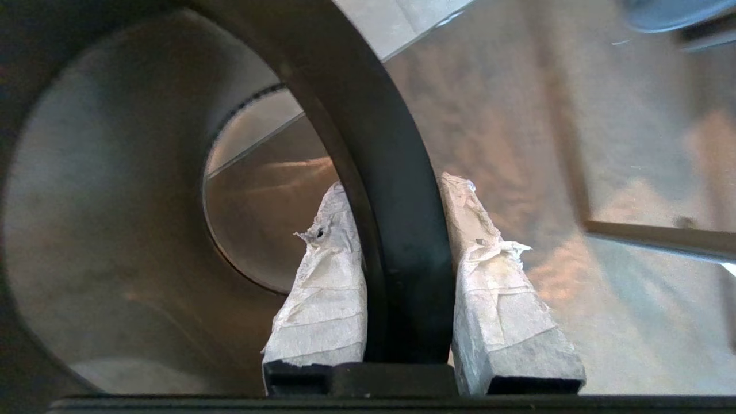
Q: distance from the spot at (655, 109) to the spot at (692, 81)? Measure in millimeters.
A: 105
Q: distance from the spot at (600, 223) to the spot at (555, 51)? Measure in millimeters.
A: 276
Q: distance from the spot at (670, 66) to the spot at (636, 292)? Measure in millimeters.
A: 402
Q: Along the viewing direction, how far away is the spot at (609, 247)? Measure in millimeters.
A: 619
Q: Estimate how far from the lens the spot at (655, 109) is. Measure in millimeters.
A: 637
